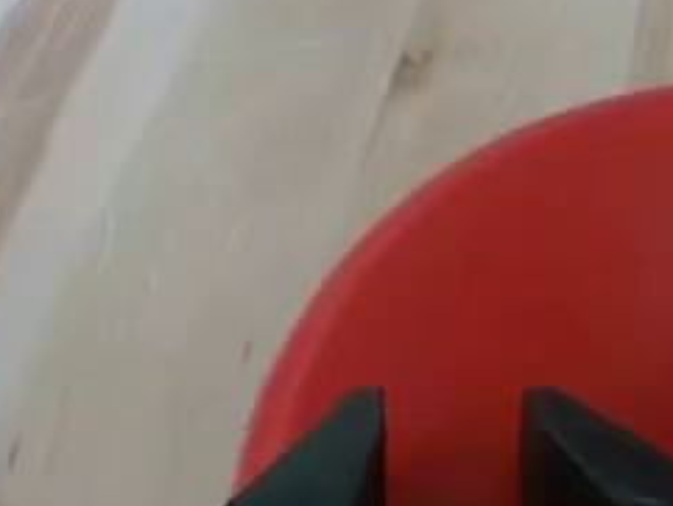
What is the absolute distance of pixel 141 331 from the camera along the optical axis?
15.0 cm

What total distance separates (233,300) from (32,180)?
49 millimetres

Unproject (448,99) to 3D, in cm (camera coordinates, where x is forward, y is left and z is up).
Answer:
(17.0, -2.1, 2.9)

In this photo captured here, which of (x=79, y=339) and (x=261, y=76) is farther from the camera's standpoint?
(x=261, y=76)

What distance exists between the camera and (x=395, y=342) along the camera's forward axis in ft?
0.37

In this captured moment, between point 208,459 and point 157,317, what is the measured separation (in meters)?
0.03

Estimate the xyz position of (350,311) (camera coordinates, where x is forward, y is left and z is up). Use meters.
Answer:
(0.116, -0.002, -0.008)

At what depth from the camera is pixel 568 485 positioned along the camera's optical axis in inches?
3.30

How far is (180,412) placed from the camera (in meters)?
0.14

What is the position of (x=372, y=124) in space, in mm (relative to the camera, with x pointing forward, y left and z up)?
(168, -7, 24)

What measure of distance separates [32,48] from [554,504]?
0.491ft

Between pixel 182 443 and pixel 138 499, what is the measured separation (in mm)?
10

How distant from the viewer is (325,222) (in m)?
0.16

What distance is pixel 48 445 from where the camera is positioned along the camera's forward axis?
14.0 cm

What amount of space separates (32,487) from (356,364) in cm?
5.8

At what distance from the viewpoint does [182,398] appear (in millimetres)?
142

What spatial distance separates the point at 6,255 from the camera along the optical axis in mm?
162

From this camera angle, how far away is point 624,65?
0.17 meters

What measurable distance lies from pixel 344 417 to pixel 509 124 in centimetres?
8.7
